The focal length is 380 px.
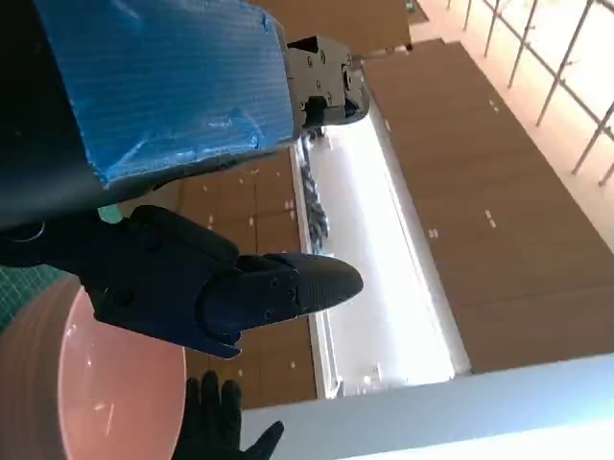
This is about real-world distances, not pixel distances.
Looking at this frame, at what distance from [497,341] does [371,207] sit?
1248mm

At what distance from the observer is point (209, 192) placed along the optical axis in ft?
8.508

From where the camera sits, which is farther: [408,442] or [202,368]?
[202,368]

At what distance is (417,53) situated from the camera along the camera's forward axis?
339.3 cm

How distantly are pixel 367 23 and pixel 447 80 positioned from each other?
924 mm

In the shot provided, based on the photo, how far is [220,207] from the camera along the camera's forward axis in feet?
8.169

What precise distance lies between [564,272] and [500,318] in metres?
0.448

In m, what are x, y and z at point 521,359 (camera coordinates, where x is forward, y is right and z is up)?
(1.700, 0.983, -0.582)

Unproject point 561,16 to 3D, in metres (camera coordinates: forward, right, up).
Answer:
(3.019, 2.071, 1.748)

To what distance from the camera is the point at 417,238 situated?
7.498ft

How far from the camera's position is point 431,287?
2.067 meters

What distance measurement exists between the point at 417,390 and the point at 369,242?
1.531 meters

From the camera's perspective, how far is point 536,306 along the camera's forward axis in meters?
1.834

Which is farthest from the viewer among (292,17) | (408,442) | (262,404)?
(292,17)

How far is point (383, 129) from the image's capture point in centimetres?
286.0

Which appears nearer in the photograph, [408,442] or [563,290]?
[408,442]

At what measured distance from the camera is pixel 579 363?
3.376 feet
